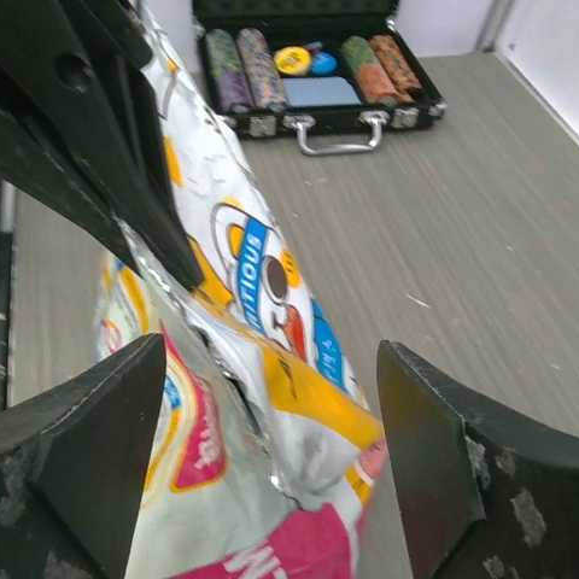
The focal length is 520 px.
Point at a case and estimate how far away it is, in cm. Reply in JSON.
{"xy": [304, 121], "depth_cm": 61.7}
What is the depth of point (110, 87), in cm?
17.0
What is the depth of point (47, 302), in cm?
47.4
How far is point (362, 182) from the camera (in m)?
0.61
